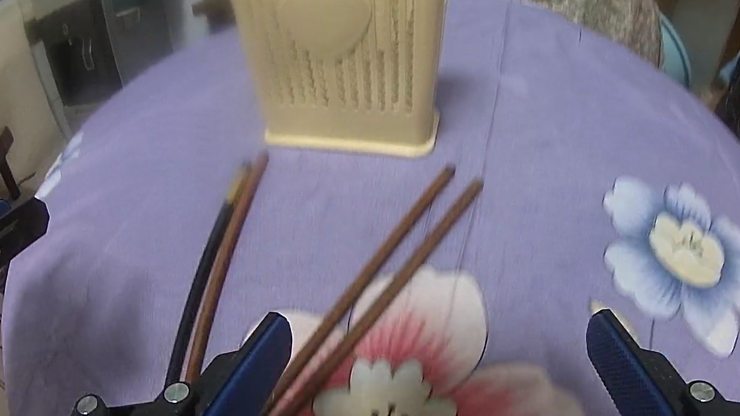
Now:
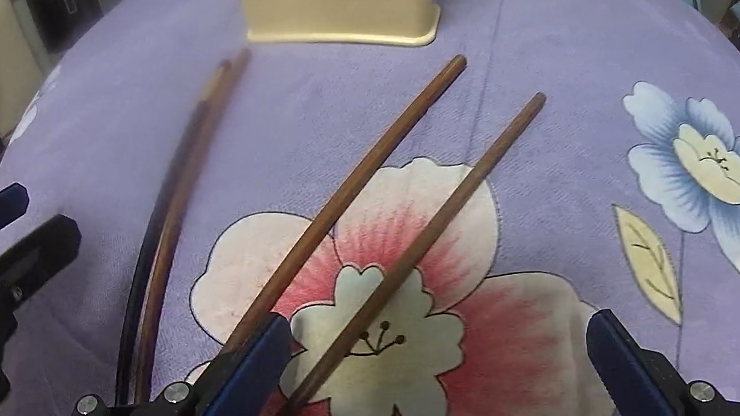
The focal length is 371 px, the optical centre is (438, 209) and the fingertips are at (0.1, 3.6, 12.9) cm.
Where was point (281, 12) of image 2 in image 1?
[296, 119]
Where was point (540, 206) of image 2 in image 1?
[523, 306]
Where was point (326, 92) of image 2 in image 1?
[338, 202]
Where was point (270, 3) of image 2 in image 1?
[286, 108]
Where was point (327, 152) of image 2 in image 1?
[340, 259]
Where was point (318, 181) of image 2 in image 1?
[333, 285]
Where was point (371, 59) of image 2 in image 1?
[377, 171]
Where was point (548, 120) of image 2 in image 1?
[534, 225]
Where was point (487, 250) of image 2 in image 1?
[477, 346]
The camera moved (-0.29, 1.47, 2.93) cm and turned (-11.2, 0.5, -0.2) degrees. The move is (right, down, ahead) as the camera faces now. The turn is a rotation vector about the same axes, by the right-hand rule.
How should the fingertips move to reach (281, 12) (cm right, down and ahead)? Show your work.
Same point in image 1: (296, 119)
Lens distortion: too large to triangulate
Estimated depth ≈ 19.6 cm
Right of the camera ≈ -10.0 cm
Down from the camera ≈ -12.5 cm
From the fingertips = (right, down, depth) - fingertips = (-10.0, -12.5, 19.6) - (0.1, 3.6, 12.9) = (-10.1, -16.1, 6.7) cm
Would the fingertips close on that exact spot? no
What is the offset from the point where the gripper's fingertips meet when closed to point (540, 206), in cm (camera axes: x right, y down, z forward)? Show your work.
Same point in image 1: (523, 306)
Lens distortion: too large to triangulate
Estimated depth ≈ 15.4 cm
Right of the camera = (x - centre x) · depth / focal length = (540 - 438) · 15.4 / 371 = 4.2 cm
Down from the camera = (y - centre y) · depth / focal length = (206 - 209) · 15.4 / 371 = -0.1 cm
From the fingertips = (right, down, depth) - fingertips = (4.2, -0.1, 15.4) - (0.1, 3.6, 12.9) = (4.1, -3.7, 2.5) cm
Would the fingertips close on that exact spot? no
